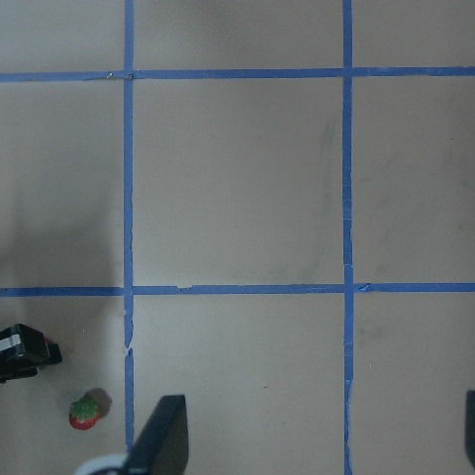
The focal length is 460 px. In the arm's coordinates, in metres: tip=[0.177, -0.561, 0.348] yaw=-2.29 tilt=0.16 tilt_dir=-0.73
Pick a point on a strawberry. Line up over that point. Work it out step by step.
Strawberry: at (83, 411)
Spot straight below the gripper: (303, 308)
Gap right in the picture ≈ -0.235 m
Gap up in the picture ≈ -0.101 m
Picture right, in the arm's axes = (cos(yaw), sin(yaw)) = (cos(-2.29), sin(-2.29)) = (-0.659, -0.752)
Picture up, in the arm's axes = (-sin(yaw), cos(yaw)) = (0.752, -0.659)
Move = gap right × picture right + gap up × picture up = -0.235 × (-0.659, -0.752) + (-0.101) × (0.752, -0.659) = (0.079, 0.243) m
Goal = tip + move = (0.177, -0.561) + (0.079, 0.243) = (0.256, -0.318) m
Distance to move = √(0.079² + 0.243²) = 0.256 m
Already lined up (within 0.02 m)? 0.256 ≥ 0.02, so no
